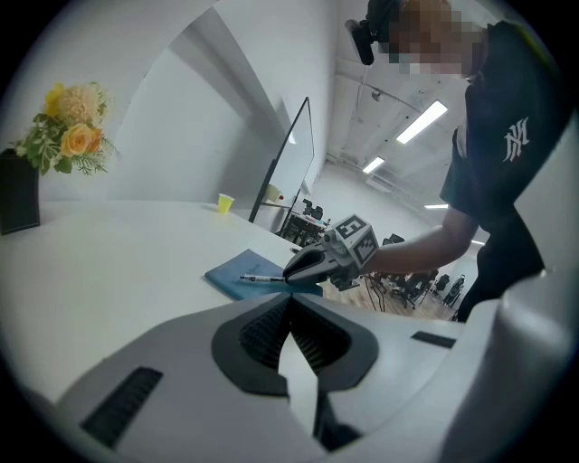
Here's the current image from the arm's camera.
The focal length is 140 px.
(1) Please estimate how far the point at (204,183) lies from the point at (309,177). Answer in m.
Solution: 3.32 m.
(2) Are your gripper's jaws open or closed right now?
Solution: They look slightly open
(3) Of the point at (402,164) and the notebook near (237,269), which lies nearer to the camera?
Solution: The notebook near (237,269).
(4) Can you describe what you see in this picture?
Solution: A person in a dark T-shirt and cap reaches a marker-covered gripper toward a pen on a blue notebook, on a white table with a yellow cup and a vase of flowers.
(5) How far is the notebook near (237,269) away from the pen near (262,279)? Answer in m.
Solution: 0.06 m.
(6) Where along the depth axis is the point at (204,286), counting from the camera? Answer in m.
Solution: 0.19 m.
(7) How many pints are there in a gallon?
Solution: Eight pints
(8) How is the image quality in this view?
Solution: It's brightly lit but a little soft and hazy, with wide-angle distortion and dark corners.
